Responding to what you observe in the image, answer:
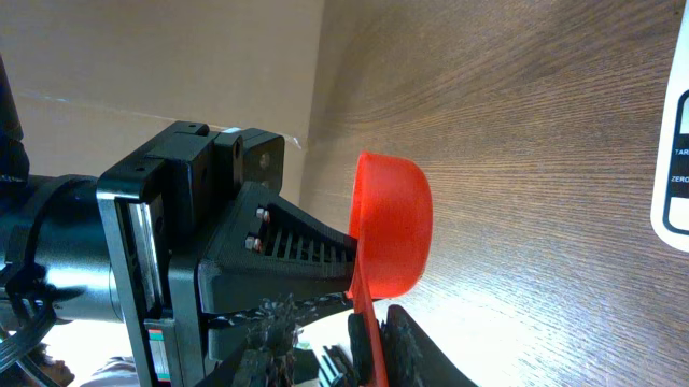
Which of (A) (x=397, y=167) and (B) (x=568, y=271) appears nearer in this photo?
(A) (x=397, y=167)

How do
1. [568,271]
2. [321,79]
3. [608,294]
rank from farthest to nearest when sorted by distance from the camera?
[321,79] > [568,271] > [608,294]

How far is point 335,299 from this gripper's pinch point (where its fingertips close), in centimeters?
4.4

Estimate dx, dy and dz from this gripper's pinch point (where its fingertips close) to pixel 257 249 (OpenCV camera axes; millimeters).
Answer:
(-31, -14, 35)

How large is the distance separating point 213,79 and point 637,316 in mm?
819

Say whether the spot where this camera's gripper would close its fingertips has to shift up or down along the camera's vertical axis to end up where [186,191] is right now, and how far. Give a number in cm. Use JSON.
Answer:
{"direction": "up", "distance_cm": 3.5}

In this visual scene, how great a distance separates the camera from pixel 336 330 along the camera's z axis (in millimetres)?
532

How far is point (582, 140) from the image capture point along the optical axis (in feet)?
0.64

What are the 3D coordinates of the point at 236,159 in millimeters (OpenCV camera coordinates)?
(-45, -14, 150)

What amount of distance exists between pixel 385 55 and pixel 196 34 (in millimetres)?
513

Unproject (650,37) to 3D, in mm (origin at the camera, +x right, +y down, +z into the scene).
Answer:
(150, -76, 168)

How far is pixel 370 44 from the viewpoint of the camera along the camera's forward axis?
1.718ft

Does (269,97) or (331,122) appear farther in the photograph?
(269,97)

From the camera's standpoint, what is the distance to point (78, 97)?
0.71 metres

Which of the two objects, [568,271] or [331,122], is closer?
[568,271]

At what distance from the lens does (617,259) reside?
0.17 m

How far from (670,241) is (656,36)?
0.10 meters

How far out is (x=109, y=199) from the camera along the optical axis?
100mm

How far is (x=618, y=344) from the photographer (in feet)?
0.55

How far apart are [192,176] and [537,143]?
20.7 cm

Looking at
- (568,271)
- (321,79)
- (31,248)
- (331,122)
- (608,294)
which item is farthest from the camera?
(321,79)

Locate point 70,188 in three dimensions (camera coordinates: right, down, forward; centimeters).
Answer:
(-10.4, -0.2, 13.3)

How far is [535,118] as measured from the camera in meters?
0.23

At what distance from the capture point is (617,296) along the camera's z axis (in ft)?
0.56

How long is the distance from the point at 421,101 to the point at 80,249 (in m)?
0.32

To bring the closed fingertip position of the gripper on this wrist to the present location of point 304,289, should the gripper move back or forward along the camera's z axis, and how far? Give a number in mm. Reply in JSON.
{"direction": "forward", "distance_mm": 35}

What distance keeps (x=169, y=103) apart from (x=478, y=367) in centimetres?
76.8
